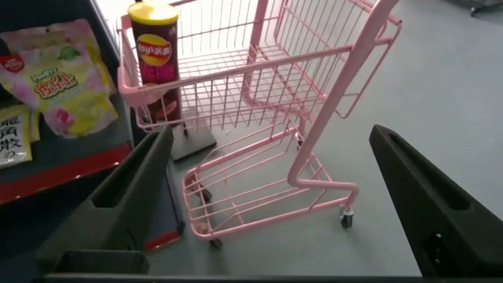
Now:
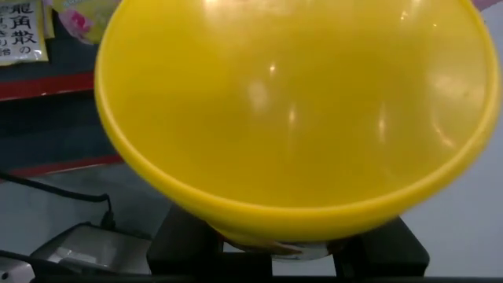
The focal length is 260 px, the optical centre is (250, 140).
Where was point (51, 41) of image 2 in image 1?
[36, 143]
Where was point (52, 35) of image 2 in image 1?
[37, 138]
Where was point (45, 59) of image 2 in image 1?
[30, 158]
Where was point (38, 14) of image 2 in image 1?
[26, 123]
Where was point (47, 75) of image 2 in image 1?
[30, 173]
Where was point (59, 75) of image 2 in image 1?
[42, 170]
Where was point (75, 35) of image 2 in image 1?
[59, 133]
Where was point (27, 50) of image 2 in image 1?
[11, 154]
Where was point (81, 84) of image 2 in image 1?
[65, 176]
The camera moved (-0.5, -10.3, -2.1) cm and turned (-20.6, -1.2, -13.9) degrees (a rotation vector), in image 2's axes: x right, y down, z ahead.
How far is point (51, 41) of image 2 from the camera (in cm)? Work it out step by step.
Same point in image 1: (36, 143)
Lens distortion: small
Without the rotation = (36, 143) rotated by (20.6, 1.2, 13.9) degrees = (42, -10)
Shift in y = -10 − 41 = -51 px
Pixels from centre = -10 − 140 = -150 px
Depth = (focal length × move down − pixels from centre × move ahead) / shift = (260 × (-10.3) − (-150) × (-2.1)) / (-51) = (-2678 − 315) / (-51) = -2993 / (-51) = 58.7 cm
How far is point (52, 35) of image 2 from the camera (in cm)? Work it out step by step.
Same point in image 1: (37, 138)
Lens distortion: small
Without the rotation = (37, 138) rotated by (20.6, 1.2, 13.9) degrees = (42, -16)
Shift in y = -16 − 35 = -51 px
Pixels from centre = -16 − 140 = -156 px
Depth = (focal length × move down − pixels from centre × move ahead) / shift = (260 × (-10.3) − (-156) × (-2.1)) / (-51) = (-2678 − 327.6) / (-51) = -3005.6 / (-51) = 58.9 cm
